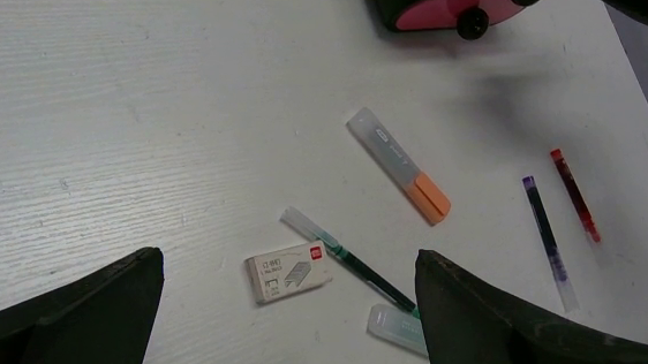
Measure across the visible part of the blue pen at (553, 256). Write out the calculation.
Actual size ≈ 14.2 cm
Edge pixels: (525, 177), (572, 309)
Apparent size = √((572 − 525)² + (309 − 177)²) = 140 px
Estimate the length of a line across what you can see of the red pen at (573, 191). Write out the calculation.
Actual size ≈ 11.3 cm
Edge pixels: (554, 149), (596, 242)
Apparent size = √((596 − 554)² + (242 − 149)²) = 102 px
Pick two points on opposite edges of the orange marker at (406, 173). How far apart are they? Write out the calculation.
Actual size ≈ 11.5 cm
Edge pixels: (355, 114), (444, 217)
Apparent size = √((444 − 355)² + (217 − 114)²) = 136 px
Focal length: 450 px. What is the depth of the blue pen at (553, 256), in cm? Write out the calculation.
Distance = focal length × actual size / apparent size = 450 × 14.2 / 140 = 45.6 cm
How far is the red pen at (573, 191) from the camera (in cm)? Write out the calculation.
Distance = focal length × actual size / apparent size = 450 × 11.3 / 102 = 49.9 cm
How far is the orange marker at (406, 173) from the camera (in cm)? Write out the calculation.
Distance = focal length × actual size / apparent size = 450 × 11.5 / 136 = 38.1 cm
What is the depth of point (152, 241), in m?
0.281
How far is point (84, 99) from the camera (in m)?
0.283
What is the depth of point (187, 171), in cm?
30.3
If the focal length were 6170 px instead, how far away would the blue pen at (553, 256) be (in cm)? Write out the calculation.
Distance = focal length × actual size / apparent size = 6170 × 14.2 / 140 = 625.8 cm
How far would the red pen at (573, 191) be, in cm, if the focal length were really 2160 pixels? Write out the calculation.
Distance = focal length × actual size / apparent size = 2160 × 11.3 / 102 = 239.3 cm
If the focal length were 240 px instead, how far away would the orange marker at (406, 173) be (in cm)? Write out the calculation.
Distance = focal length × actual size / apparent size = 240 × 11.5 / 136 = 20.3 cm
